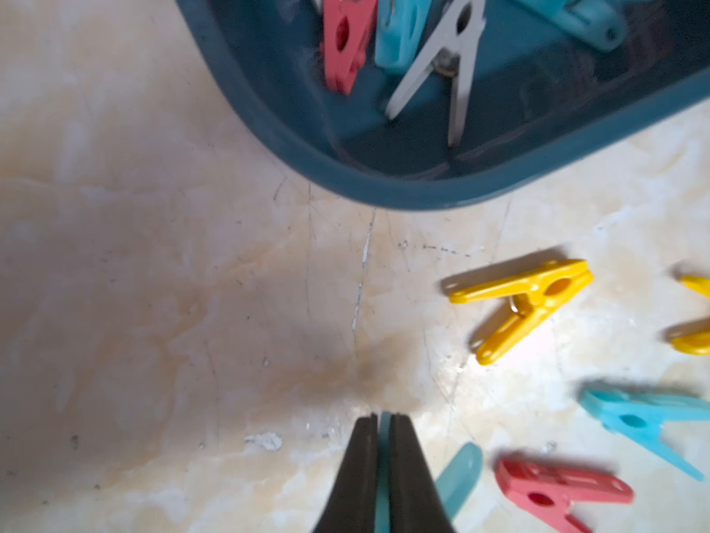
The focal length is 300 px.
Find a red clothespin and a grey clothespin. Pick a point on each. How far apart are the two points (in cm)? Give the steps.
Red clothespin: at (339, 17), depth ≈ 11.1 cm
Grey clothespin: at (449, 53), depth ≈ 11.4 cm
Gap in the image plane ≈ 4.3 cm
Depth gap = 11.4 − 11.1 = 0.3 cm
Distance = √(gap in the image plane² + depth gap²) = √(4.3² + 0.3²) = 4.3 cm
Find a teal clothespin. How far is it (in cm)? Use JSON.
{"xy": [633, 414], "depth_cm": 12.4}
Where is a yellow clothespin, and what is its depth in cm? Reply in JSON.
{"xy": [541, 289], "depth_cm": 12.0}
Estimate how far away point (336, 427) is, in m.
0.134
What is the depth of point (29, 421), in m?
0.132
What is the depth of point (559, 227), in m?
0.131
